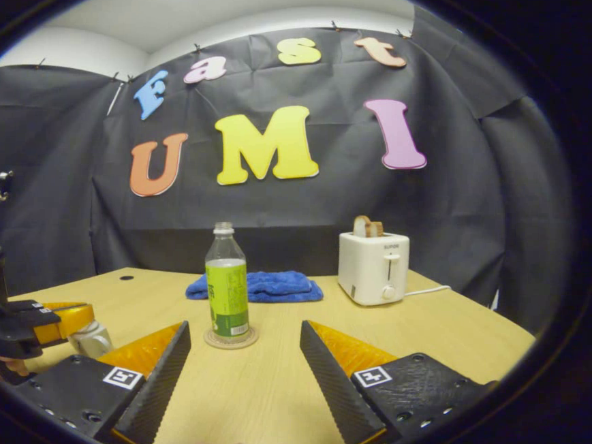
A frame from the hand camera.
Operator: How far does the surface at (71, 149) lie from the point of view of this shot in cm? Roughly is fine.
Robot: 65 centimeters
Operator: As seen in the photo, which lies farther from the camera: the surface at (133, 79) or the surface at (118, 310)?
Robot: the surface at (133, 79)
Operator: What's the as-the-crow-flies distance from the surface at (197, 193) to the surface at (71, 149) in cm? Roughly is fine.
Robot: 92 centimeters
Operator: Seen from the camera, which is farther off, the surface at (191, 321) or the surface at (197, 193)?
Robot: the surface at (197, 193)
